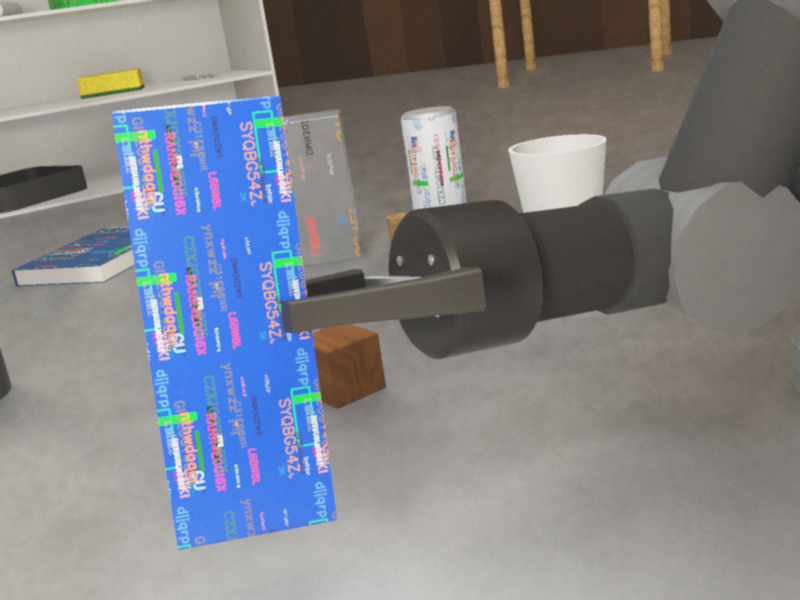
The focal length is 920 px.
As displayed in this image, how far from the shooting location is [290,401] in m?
0.389

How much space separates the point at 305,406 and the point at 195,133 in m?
0.122

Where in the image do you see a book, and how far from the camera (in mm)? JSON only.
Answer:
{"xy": [81, 260], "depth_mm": 1058}

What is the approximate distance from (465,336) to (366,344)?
7.59 inches

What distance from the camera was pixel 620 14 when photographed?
2899mm

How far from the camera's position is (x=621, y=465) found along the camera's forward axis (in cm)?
49.8

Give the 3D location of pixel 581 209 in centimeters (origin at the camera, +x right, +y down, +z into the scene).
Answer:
(9.7, -4.8, 48.9)

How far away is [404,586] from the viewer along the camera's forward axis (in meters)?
0.424

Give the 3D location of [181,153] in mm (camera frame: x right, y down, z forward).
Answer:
(-89, -60, 373)

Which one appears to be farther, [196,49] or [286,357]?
[196,49]

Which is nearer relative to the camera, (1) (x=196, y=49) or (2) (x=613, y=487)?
(2) (x=613, y=487)

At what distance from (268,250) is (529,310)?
13.8cm

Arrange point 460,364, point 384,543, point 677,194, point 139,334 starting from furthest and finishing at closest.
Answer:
point 139,334, point 460,364, point 677,194, point 384,543

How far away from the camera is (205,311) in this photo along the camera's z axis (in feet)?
1.244

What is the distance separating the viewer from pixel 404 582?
1.399 ft

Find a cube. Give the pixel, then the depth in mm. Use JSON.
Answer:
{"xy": [348, 364], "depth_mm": 617}

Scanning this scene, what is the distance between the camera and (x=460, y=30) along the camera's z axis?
10.081 feet

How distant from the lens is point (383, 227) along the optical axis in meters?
1.090

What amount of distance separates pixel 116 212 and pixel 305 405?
1.127 meters
